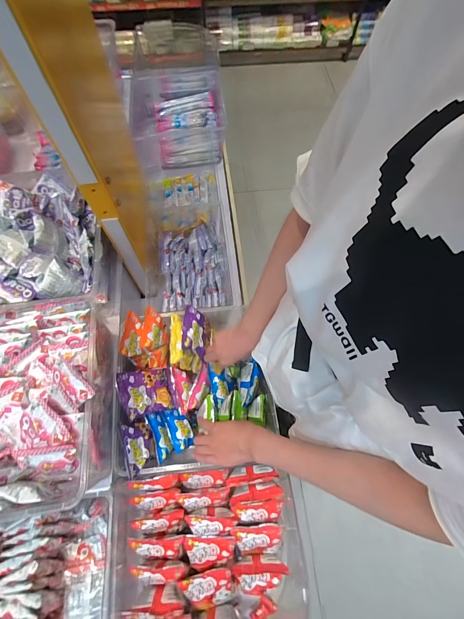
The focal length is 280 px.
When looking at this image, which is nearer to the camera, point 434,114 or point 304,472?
point 434,114

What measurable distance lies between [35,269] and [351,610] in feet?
6.105

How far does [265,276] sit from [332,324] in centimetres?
22.8

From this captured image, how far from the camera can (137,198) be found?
93.6cm

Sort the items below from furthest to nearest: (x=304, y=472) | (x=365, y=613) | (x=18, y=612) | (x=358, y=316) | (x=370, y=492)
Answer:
1. (x=365, y=613)
2. (x=18, y=612)
3. (x=304, y=472)
4. (x=370, y=492)
5. (x=358, y=316)

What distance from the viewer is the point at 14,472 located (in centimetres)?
39.7

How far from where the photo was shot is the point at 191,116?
40.90 inches

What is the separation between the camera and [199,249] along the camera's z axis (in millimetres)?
772

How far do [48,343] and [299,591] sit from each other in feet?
2.114

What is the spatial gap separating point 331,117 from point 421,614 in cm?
203.4

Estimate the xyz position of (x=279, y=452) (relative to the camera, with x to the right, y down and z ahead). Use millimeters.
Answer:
(69, 208, 417)

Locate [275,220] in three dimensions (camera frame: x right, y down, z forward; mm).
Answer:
(297, -612, 1922)

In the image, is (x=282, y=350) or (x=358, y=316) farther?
(x=282, y=350)

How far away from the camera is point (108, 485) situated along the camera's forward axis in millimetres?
491

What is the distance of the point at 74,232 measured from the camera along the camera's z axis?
0.567 metres

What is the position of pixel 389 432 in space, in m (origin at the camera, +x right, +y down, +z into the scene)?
(0.140, 0.109, 0.254)

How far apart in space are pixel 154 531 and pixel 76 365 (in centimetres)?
34.2

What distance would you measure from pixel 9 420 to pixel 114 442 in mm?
175

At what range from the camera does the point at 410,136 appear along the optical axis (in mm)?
176

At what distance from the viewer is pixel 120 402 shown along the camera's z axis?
0.544 m

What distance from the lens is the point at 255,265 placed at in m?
1.943

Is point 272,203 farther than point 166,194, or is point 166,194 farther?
point 272,203

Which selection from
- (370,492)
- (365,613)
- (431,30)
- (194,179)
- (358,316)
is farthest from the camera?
(365,613)
